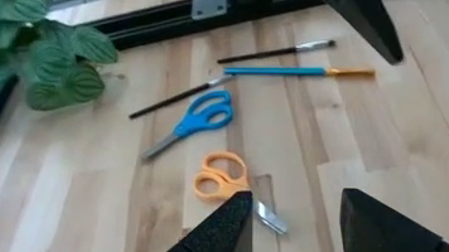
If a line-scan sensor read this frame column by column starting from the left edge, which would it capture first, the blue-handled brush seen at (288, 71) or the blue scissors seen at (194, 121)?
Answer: the blue scissors
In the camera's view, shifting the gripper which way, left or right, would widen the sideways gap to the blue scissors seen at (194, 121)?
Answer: right
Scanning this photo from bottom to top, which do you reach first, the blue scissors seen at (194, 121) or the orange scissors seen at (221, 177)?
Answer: the orange scissors
